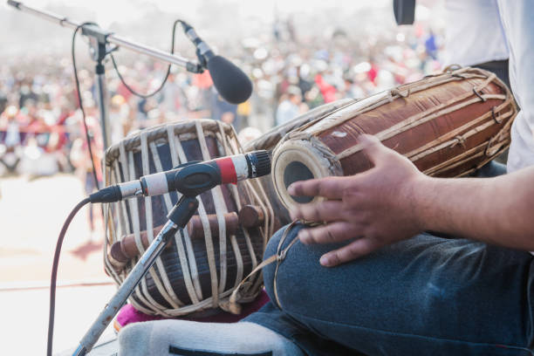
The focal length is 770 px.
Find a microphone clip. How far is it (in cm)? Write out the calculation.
Position in the image: (196, 179)
Opposite edges: (174, 184), (220, 173)
Apparent size = sqrt((220 - 174)^2 + (184 - 173)^2) = 47 px
Real size ≈ 6.1 cm
Distance = focal length * real size / apparent size = 770 * 6.1 / 47 = 99.9 cm
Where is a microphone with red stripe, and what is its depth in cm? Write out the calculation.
Position in the image: (190, 178)
Opposite edges: (89, 199), (269, 160)
Apparent size = sqrt((269 - 89)^2 + (199 - 160)^2) = 184 px
Real size ≈ 23.6 cm
Distance = focal length * real size / apparent size = 770 * 23.6 / 184 = 98.8 cm
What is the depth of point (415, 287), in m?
0.939
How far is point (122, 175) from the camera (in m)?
1.339
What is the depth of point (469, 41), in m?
1.397
